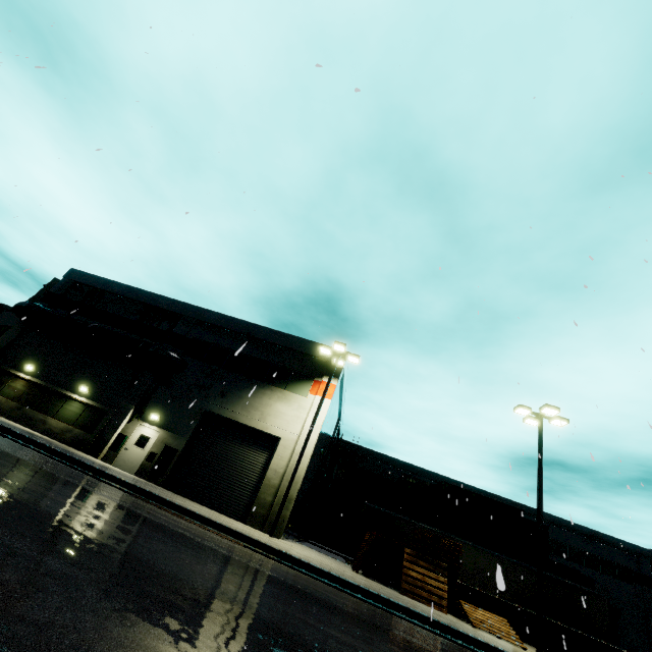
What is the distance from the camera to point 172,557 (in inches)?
213

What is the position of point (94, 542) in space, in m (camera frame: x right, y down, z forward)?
(-3.18, 2.97, 4.47)

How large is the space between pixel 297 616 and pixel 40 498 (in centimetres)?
474

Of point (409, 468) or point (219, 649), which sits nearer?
point (219, 649)

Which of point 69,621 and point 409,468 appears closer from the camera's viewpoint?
point 69,621

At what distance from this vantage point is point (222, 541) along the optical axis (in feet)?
31.1

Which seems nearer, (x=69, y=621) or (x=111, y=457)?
(x=69, y=621)

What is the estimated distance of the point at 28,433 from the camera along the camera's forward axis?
14.7 m

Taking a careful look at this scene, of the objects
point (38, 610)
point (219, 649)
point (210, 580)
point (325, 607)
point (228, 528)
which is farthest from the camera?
point (228, 528)

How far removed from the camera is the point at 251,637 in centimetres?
354

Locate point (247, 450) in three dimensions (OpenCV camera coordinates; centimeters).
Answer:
(-451, 712, 1861)

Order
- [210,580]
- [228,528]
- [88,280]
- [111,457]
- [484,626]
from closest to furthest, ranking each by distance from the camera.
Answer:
1. [210,580]
2. [228,528]
3. [484,626]
4. [111,457]
5. [88,280]

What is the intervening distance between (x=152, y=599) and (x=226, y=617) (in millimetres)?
925

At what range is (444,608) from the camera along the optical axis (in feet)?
43.9

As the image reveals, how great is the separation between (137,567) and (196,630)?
61.8 inches

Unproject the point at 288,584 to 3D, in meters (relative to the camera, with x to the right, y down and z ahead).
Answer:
(-0.84, 5.82, 7.34)

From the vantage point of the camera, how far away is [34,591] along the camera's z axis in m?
2.62

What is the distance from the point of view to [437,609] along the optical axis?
13.3 m

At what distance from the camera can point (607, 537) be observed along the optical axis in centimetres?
3391

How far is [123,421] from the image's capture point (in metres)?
19.1

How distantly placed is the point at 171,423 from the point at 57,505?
14622mm

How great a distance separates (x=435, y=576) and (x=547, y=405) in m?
9.62

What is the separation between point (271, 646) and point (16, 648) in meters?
2.55
